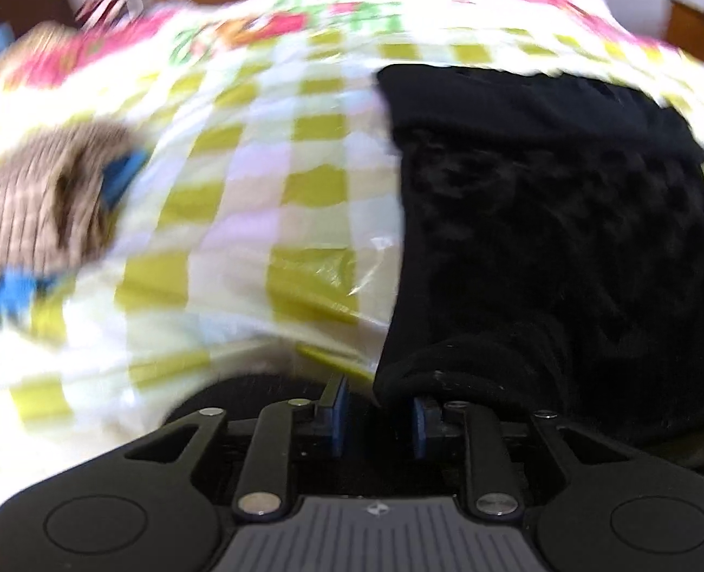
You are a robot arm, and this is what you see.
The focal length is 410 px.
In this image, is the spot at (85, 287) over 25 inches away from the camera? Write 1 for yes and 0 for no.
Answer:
0
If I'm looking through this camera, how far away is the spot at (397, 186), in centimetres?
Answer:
31.0 centimetres.
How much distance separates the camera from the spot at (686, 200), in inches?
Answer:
10.0 inches.
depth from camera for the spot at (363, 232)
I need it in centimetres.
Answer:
27.4 centimetres.
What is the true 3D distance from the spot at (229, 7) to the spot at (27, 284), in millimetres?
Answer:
974 millimetres.
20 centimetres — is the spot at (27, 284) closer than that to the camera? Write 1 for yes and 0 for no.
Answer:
0
